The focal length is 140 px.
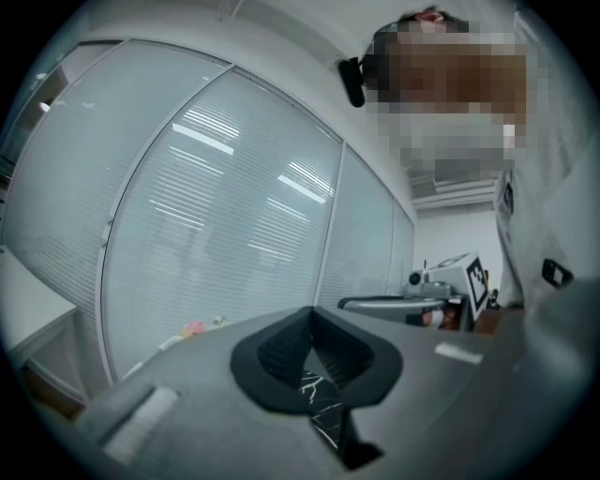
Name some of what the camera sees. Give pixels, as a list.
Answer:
- flowers (192, 328)

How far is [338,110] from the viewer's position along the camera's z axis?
1362 mm

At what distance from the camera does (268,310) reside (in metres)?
0.774

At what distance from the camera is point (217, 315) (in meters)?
0.608

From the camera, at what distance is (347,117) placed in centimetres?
144.4

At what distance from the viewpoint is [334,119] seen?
4.218 feet

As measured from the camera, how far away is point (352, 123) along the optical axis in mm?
1492

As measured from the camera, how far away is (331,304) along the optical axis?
1.070 meters
